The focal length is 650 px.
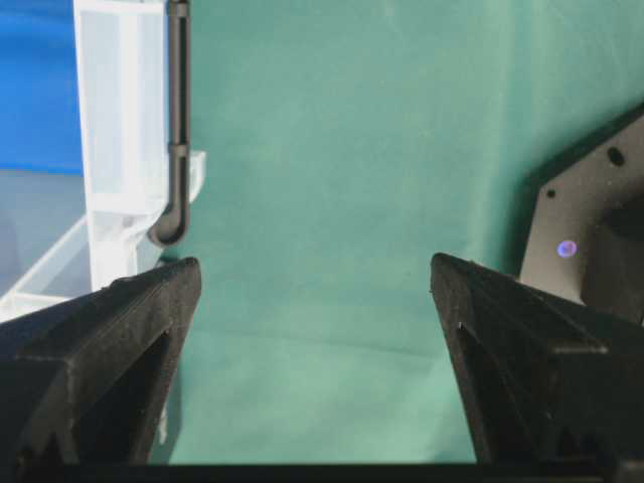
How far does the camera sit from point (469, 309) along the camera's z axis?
131 mm

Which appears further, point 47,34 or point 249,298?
point 249,298

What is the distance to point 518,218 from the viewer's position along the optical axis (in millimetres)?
404

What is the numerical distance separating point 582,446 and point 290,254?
34.0 cm

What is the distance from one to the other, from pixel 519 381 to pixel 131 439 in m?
0.069

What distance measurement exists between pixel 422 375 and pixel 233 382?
0.133 metres

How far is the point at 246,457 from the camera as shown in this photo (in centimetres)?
49.4

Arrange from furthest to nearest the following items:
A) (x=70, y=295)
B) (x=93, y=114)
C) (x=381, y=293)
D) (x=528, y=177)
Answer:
(x=381, y=293)
(x=528, y=177)
(x=70, y=295)
(x=93, y=114)

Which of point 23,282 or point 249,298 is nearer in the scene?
point 23,282

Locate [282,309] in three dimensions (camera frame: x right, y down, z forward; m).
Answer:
(-0.024, 0.040, 0.439)

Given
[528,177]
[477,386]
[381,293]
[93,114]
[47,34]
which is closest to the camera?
[477,386]

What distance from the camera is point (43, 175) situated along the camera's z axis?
0.386m

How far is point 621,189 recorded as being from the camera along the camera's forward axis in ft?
1.191

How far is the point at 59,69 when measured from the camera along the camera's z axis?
0.364 metres

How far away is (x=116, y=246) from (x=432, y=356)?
265mm

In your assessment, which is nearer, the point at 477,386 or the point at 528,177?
the point at 477,386

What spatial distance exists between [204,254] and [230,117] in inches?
3.63

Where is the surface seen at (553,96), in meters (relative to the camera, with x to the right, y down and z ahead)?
(0.134, -0.088, 0.374)

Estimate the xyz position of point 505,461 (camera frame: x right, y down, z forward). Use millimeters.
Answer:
(32, 37, 114)

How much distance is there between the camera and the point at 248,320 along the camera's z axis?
1.457ft

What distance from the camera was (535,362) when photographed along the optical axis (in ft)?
0.328

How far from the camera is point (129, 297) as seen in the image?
11.9 centimetres

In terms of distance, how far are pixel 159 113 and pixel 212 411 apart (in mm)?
293
